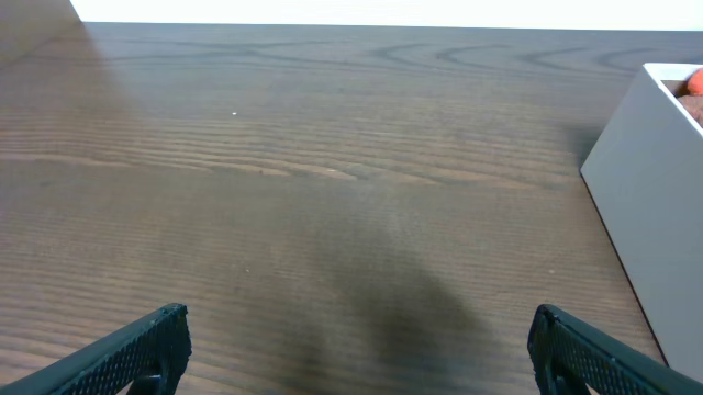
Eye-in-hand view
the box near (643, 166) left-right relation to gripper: Right.
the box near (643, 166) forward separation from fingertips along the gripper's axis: 6in.
